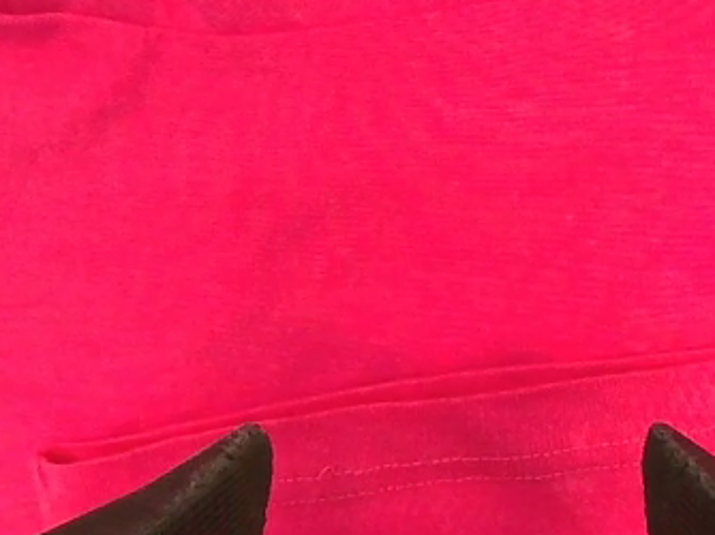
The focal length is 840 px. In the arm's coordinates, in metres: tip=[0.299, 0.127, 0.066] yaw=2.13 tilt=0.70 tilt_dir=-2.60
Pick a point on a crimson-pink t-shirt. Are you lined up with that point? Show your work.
Crimson-pink t-shirt: at (452, 150)
Going straight down, the gripper lands at: (452, 378)
Error right in the image ≈ 0.000 m
Error up in the image ≈ 0.053 m
Image right, in the arm's axes = (cos(yaw), sin(yaw)) = (cos(2.13), sin(2.13)) = (-0.531, 0.848)
Image up, in the arm's axes = (-sin(yaw), cos(yaw)) = (-0.848, -0.531)
Move = error right * image right + error up * image up = 0.000 * (-0.531, 0.848) + 0.053 * (-0.848, -0.531) = (-0.045, -0.028) m
Target = tip + move = (0.299, 0.127) + (-0.045, -0.028) = (0.254, 0.099) m
Length of the move = sqrt((-0.045)^2 + (-0.028)^2) = 0.053 m
Lined up (within 0.02 m)? 0.053 >= 0.02, so no
